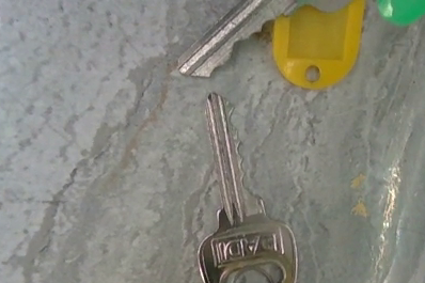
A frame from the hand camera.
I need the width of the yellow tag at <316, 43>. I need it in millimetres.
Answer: 22 mm.
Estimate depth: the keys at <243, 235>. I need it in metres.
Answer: 0.106 m.
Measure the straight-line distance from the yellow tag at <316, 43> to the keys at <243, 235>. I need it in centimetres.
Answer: 5.1 cm.
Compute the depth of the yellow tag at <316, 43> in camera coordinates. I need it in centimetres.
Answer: 10.3 cm.
